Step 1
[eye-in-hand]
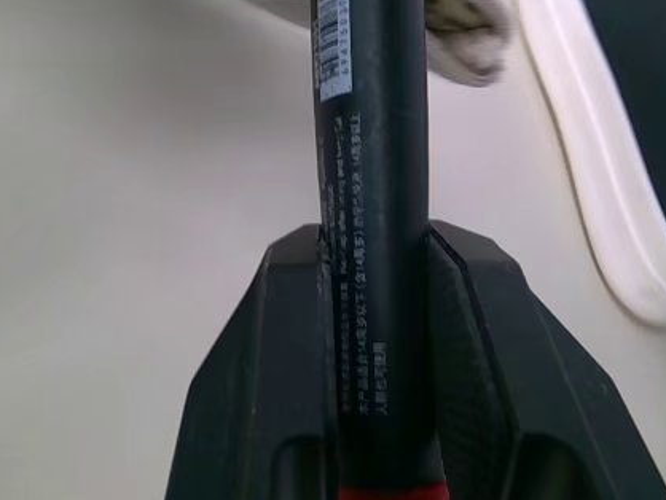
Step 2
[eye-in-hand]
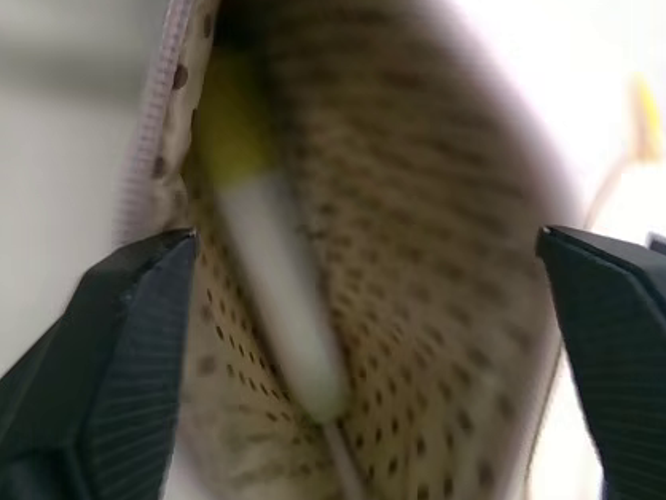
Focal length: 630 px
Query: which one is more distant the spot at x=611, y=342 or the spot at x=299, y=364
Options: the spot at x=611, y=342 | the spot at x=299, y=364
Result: the spot at x=299, y=364
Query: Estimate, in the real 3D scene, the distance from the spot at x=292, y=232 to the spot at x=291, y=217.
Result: 0.5 centimetres.
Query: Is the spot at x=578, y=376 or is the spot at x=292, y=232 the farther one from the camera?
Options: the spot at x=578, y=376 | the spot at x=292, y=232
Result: the spot at x=292, y=232
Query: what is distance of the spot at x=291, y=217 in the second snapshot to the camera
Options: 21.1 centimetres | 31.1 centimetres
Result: 21.1 centimetres
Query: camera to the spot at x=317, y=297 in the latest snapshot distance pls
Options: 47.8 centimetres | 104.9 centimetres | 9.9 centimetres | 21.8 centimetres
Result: 21.8 centimetres
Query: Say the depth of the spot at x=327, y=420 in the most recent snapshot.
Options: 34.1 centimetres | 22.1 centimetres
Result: 22.1 centimetres
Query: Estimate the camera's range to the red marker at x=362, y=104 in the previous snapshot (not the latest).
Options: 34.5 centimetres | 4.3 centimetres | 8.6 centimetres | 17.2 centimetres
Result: 8.6 centimetres
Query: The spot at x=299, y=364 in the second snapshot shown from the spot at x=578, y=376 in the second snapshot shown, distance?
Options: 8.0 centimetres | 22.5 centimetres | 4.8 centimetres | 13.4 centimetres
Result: 13.4 centimetres
